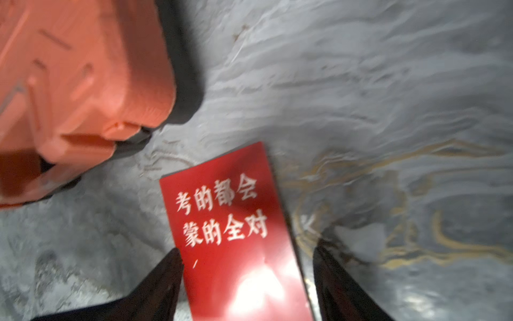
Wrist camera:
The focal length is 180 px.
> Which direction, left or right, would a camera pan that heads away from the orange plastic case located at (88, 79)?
right
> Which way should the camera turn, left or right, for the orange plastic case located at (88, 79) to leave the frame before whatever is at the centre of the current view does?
right
